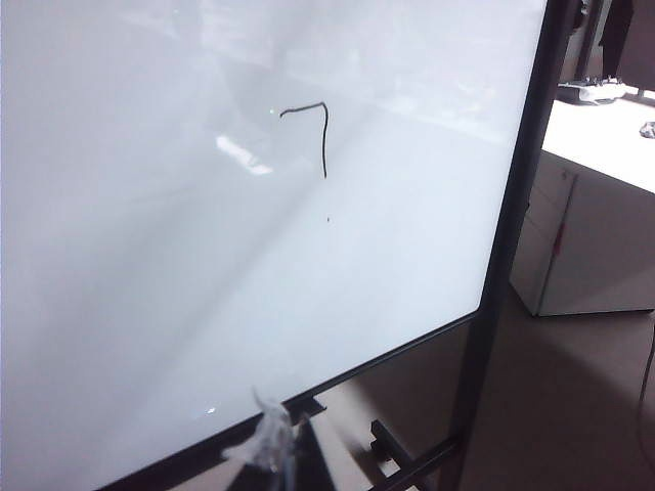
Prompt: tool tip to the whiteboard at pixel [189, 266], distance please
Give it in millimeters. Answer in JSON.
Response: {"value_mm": 348}

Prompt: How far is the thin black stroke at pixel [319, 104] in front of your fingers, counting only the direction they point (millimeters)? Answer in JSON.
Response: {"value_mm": 364}

